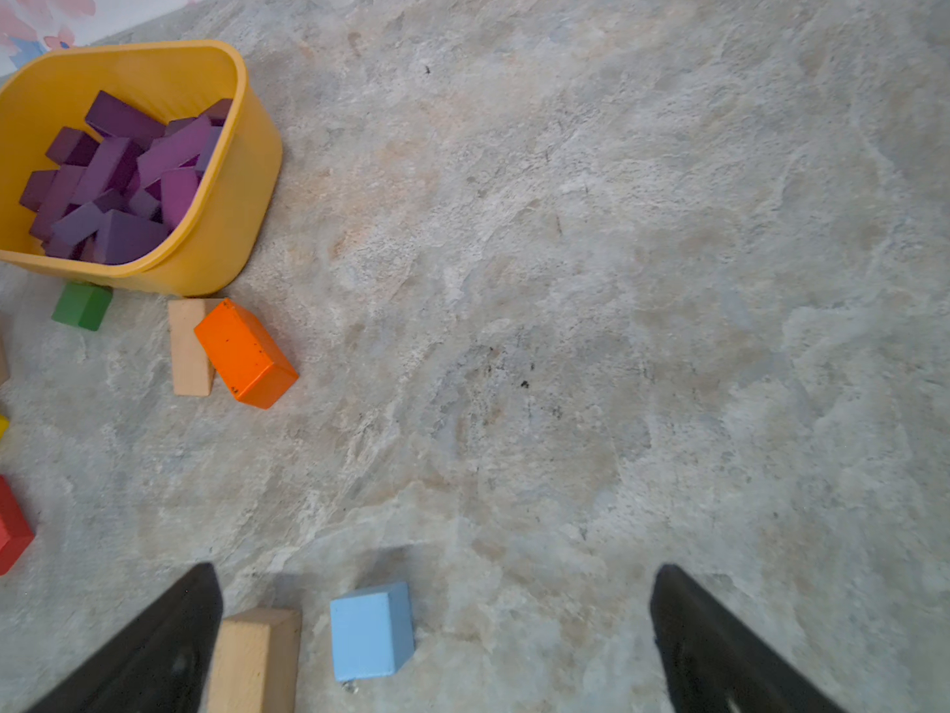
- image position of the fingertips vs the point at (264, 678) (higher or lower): higher
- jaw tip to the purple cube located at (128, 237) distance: 13.5 inches
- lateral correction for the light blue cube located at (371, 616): left
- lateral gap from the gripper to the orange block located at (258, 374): 4.7 inches to the left
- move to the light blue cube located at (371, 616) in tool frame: 1.5 inches to the left, 4.9 inches down and 3.0 inches forward
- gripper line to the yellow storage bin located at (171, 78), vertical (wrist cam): 4.1 inches up
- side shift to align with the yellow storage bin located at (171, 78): 8.5 inches to the left
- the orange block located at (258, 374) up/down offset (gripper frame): 2.1 inches down
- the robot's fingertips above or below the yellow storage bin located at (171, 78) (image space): below
